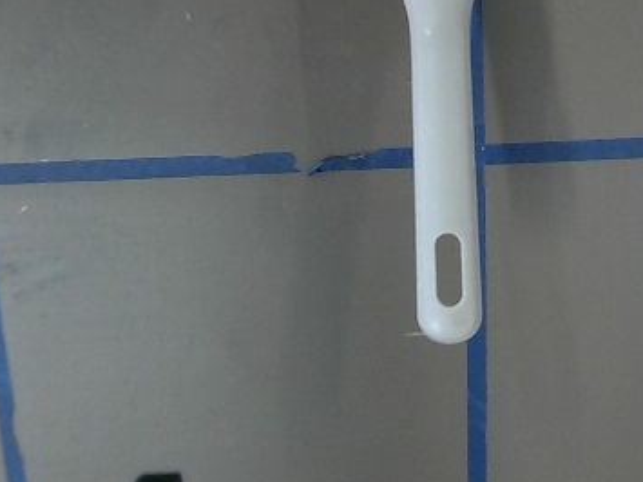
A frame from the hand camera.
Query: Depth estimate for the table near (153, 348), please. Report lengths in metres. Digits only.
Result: 0.429
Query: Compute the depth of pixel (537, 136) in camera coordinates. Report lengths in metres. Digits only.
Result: 0.383
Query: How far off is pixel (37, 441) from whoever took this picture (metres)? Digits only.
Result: 0.449
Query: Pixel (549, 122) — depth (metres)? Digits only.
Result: 0.381
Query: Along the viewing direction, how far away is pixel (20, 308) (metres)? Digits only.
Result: 0.426
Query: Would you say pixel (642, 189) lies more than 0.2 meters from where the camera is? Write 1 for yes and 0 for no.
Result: 1
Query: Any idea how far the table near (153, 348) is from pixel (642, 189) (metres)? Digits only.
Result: 0.251
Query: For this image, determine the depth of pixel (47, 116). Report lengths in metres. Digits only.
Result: 0.395
